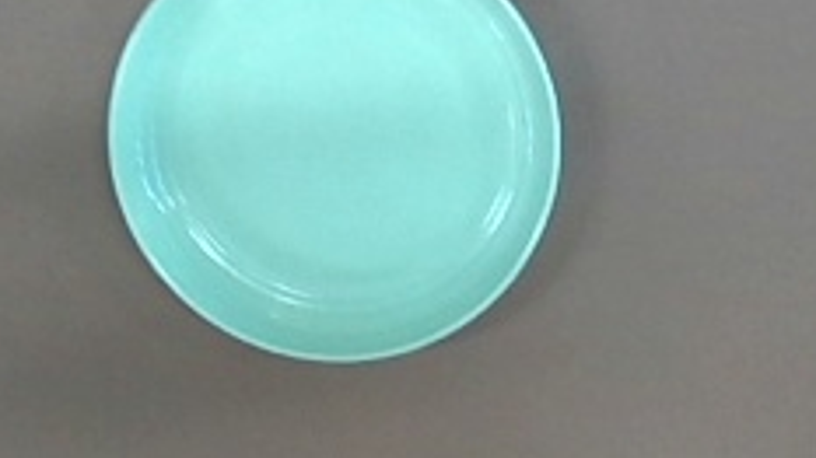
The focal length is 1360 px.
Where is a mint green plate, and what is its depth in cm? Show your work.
Position in the image: (337, 131)
Edges: (110, 139), (562, 139)
Apparent size = 562 - 110 = 452 px
Physical size ≈ 19.9 cm
Distance from the camera = focal length × physical size / apparent size = 1360 × 19.9 / 452 = 59.9 cm
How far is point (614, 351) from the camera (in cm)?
63.8
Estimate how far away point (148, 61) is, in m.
0.595
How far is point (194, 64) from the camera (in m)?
0.607
